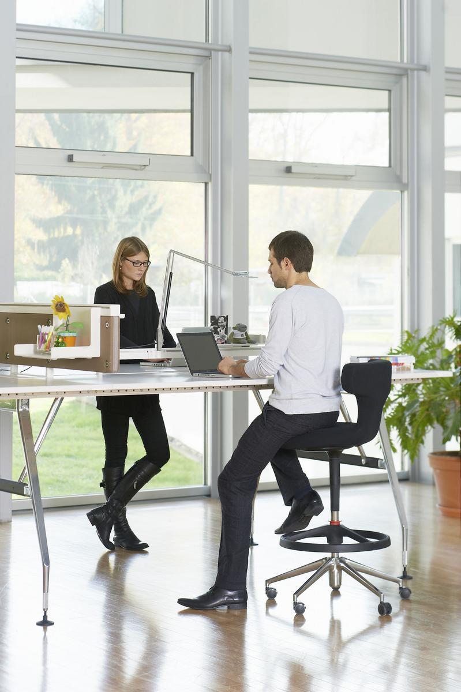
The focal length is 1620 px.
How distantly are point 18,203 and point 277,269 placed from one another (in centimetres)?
346

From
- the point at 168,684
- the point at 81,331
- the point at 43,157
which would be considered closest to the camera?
the point at 168,684

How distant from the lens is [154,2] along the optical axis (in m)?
9.67

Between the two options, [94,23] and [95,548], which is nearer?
[95,548]

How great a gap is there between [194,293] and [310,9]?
6.52ft

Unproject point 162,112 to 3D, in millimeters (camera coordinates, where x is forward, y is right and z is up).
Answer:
(9777, -411, 1410)

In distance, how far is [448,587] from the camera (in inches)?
258

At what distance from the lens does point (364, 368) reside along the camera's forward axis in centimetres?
584

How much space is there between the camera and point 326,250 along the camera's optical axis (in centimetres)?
1061

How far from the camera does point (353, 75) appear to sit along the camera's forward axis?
10661mm

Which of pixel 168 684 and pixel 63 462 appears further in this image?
pixel 63 462

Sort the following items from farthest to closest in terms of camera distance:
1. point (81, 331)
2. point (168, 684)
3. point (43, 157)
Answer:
point (43, 157)
point (81, 331)
point (168, 684)

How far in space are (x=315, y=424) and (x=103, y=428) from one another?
189 cm

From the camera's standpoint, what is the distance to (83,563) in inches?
281

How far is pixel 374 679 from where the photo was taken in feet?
16.0

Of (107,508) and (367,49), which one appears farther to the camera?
(367,49)

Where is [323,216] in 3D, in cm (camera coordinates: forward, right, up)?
(1062, 61, 85)

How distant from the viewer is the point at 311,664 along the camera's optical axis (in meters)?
5.10

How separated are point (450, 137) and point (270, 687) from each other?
6969 mm

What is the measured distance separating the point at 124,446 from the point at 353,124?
3878mm

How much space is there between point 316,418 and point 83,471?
12.2 ft

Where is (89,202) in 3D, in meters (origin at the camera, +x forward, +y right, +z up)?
(9.50, -0.83, 0.84)

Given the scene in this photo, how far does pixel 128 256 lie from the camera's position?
7.40 meters
